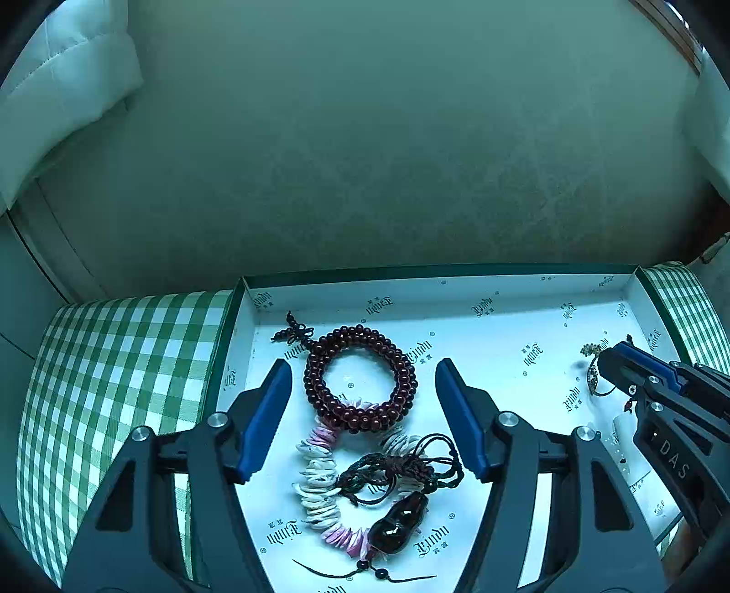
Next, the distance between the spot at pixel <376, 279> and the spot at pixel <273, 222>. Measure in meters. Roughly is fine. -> 0.23 meters
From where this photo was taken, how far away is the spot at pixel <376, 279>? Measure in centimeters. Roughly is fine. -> 14 centimeters
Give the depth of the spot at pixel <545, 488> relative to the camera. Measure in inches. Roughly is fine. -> 3 inches
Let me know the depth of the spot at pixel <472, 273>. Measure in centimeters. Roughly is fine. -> 14 centimeters
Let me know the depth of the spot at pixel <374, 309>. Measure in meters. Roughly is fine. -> 0.15 meters
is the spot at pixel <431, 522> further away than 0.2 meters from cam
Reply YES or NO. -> NO
